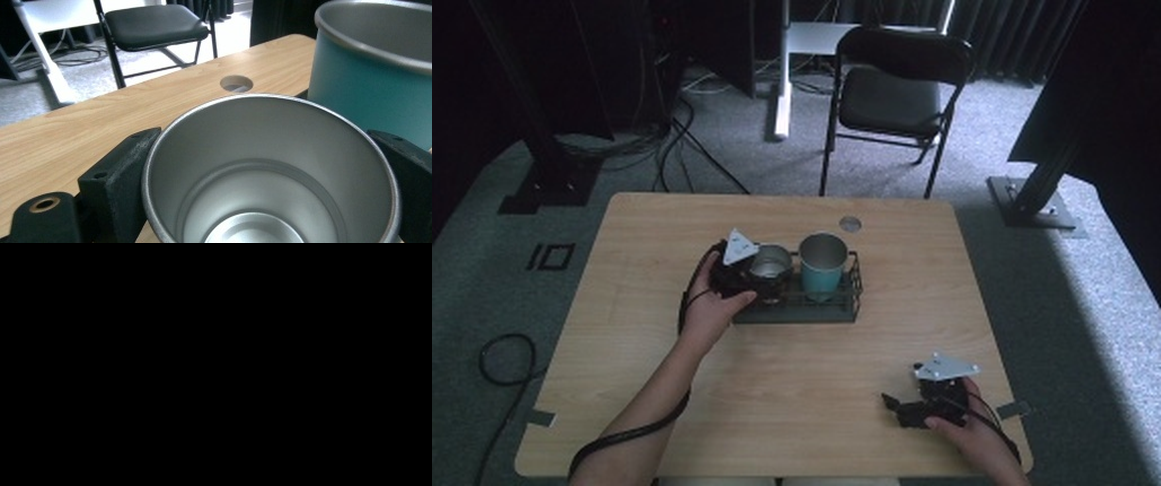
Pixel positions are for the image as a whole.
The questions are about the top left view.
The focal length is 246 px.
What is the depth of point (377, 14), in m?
0.14
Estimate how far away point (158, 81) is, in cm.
36.0
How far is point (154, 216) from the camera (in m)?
0.06
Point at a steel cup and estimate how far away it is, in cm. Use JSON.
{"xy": [271, 185], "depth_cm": 11.8}
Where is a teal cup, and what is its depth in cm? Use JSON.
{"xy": [396, 72], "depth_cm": 8.8}
